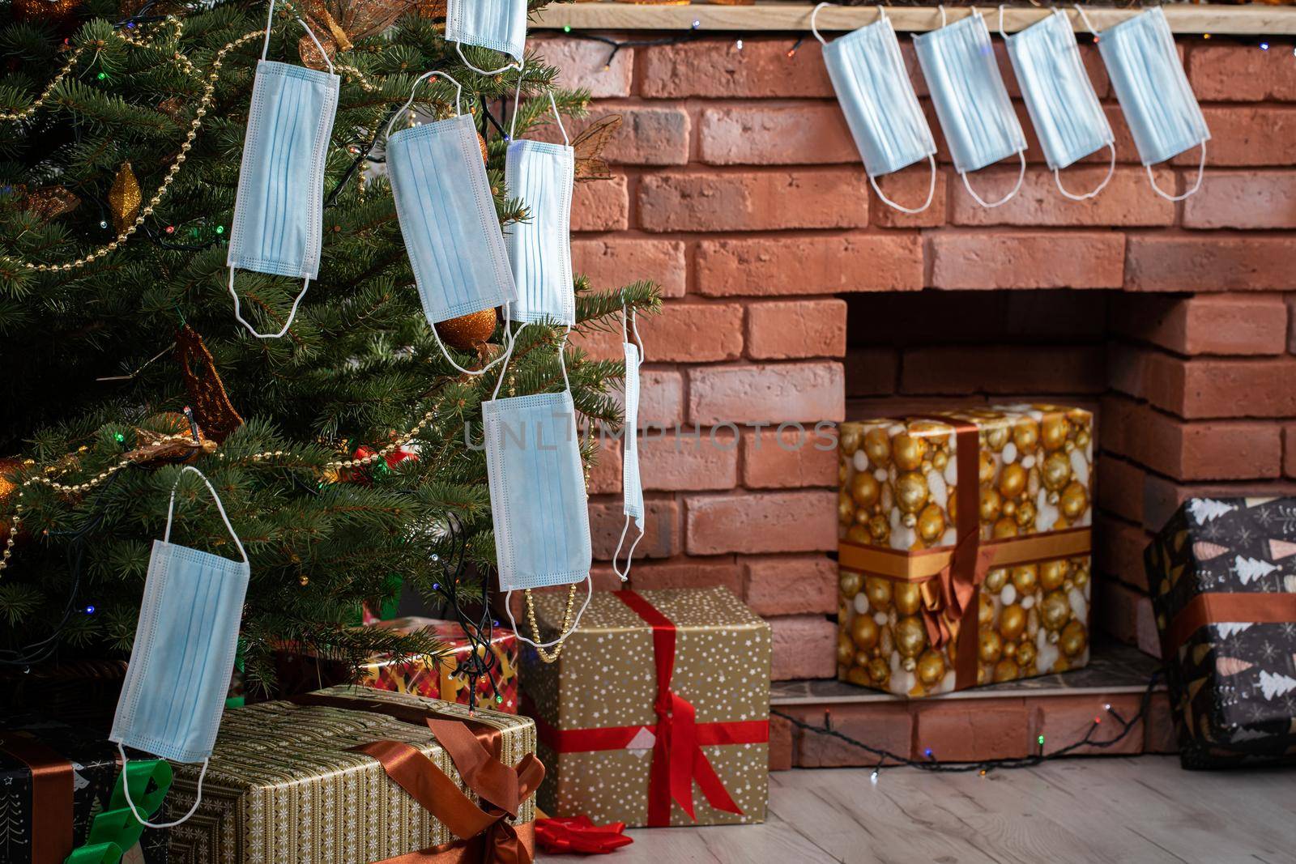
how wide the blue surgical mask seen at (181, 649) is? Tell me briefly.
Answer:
I'd put it at 8 cm.
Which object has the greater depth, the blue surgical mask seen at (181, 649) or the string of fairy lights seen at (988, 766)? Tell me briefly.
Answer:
The string of fairy lights is further.
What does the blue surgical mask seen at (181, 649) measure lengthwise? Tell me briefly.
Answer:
Looks like 27 cm.
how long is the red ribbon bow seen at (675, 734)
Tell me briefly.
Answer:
Roughly 26 cm.
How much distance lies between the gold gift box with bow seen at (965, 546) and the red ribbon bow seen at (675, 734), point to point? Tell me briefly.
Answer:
Looks like 43 cm.
